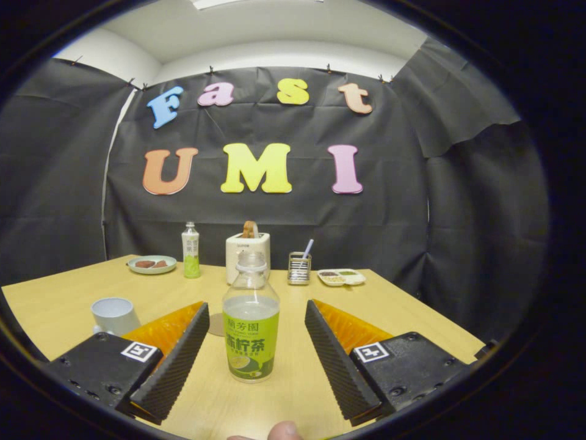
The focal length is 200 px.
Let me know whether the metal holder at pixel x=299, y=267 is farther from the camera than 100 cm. No
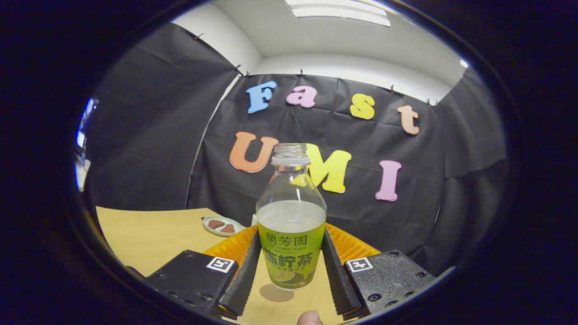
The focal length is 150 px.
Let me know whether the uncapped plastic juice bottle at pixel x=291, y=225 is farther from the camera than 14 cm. No
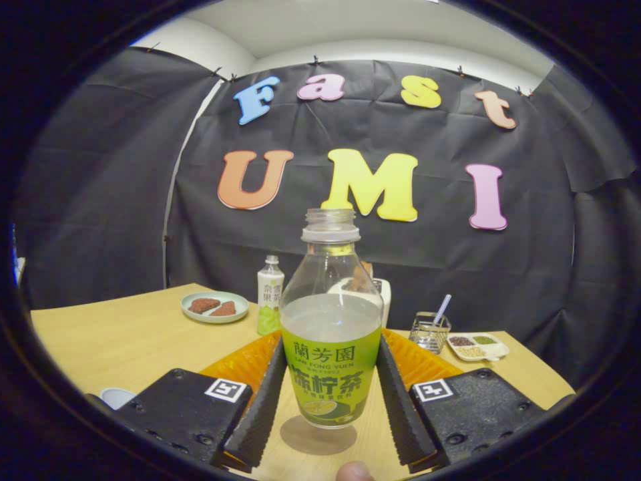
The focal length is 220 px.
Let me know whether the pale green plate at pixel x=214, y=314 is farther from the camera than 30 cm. Yes
